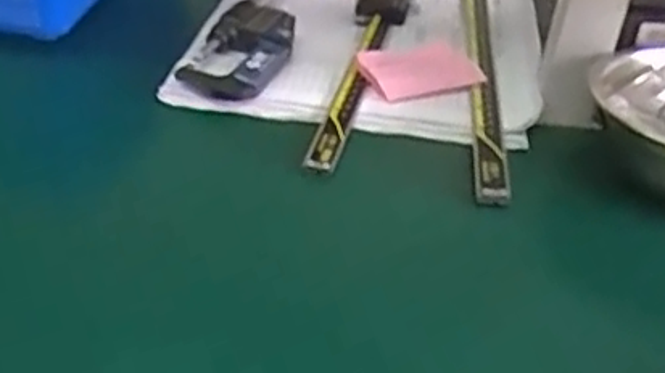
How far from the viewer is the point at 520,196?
1.717ft

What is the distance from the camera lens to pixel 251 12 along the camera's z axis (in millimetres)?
600

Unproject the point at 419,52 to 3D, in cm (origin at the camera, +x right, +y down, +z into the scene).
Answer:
(5.3, -8.6, 59.7)

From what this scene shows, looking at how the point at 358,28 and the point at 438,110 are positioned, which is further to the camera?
the point at 358,28

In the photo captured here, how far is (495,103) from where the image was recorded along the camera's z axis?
0.546 metres

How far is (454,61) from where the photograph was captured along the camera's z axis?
58.5 cm

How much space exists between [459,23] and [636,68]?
15.5cm

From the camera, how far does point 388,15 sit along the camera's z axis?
25.45 inches

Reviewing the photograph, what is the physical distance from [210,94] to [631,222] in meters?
0.237

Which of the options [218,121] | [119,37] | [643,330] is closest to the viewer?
[643,330]

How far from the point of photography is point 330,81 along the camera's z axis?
564 mm

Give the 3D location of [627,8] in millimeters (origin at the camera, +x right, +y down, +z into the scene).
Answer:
(149, -92, 510)

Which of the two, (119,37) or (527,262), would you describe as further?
(119,37)

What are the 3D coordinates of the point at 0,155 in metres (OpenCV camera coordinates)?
(-0.216, -0.021, 0.564)

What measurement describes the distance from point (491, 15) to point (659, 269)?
0.775 feet

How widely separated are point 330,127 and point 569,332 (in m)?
0.163

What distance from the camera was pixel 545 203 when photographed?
522 millimetres

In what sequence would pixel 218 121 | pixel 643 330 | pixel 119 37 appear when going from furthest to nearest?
pixel 119 37
pixel 218 121
pixel 643 330

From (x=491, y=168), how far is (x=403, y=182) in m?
0.059

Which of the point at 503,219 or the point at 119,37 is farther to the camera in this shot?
the point at 119,37

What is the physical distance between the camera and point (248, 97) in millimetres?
534

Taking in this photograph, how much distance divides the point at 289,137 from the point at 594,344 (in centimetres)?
19.5

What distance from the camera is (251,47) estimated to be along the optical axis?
0.578 m
